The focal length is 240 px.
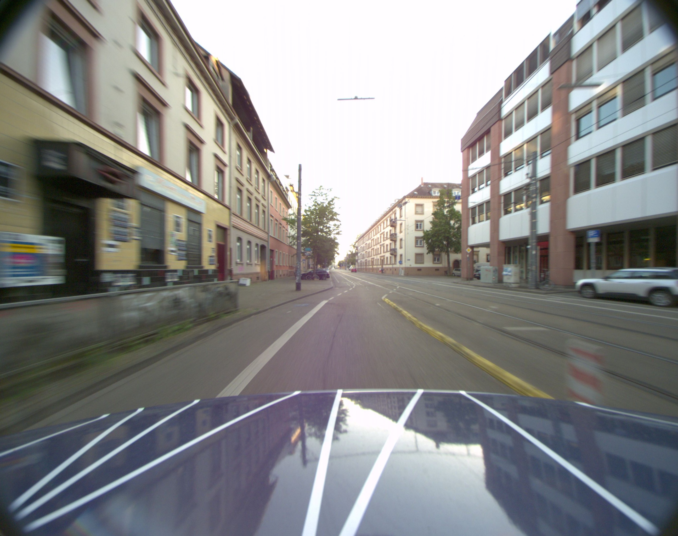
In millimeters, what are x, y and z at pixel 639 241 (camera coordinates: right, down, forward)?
(18583, -1821, 14812)

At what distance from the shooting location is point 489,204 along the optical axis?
23.7 m

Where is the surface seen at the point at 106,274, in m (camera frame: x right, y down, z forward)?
(-6.77, 0.12, 6.88)

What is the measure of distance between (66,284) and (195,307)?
11.1 feet

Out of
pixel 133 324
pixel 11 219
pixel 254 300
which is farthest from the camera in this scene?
pixel 254 300

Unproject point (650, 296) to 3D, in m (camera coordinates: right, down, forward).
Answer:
(12.42, 1.03, 9.53)

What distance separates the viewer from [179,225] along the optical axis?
1021 centimetres

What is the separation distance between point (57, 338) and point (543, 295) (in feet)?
63.3

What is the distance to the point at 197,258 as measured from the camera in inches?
457

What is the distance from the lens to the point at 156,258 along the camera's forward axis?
908 cm

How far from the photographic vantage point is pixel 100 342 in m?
3.67

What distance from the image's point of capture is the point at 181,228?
1044cm

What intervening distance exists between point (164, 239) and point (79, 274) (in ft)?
10.9

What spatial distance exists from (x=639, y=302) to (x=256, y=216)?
79.6 ft

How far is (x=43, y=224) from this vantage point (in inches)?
217

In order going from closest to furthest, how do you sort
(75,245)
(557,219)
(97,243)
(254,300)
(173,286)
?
(75,245)
(97,243)
(173,286)
(254,300)
(557,219)

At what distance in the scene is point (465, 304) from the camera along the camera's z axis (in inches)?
402

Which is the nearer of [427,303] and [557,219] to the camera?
[427,303]

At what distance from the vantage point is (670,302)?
896cm

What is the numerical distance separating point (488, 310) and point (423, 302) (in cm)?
254

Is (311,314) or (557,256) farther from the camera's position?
(557,256)

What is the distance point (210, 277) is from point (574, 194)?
73.7ft

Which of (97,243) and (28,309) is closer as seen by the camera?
(28,309)
